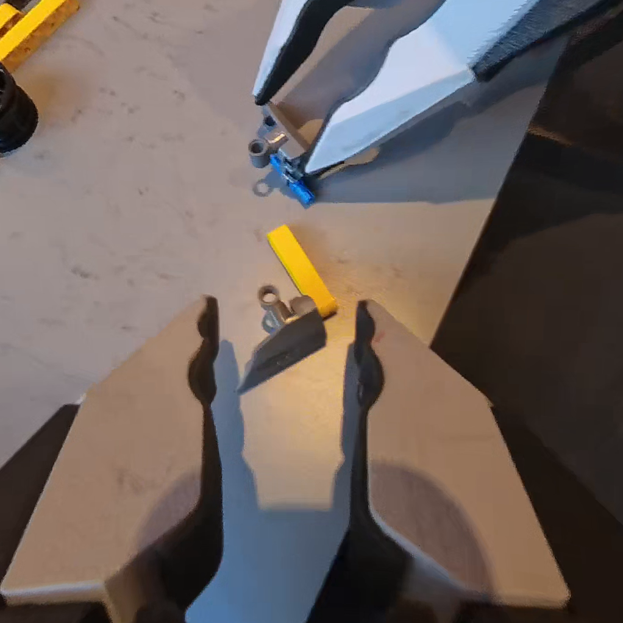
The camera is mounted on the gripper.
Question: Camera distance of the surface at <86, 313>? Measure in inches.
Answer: 7.4 inches.

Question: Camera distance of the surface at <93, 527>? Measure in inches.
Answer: 2.6 inches.

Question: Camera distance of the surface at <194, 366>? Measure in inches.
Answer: 4.0 inches.

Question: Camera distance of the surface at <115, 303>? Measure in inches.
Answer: 7.5 inches.

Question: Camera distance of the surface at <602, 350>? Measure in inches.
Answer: 10.5 inches.

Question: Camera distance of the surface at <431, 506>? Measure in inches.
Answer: 2.8 inches.

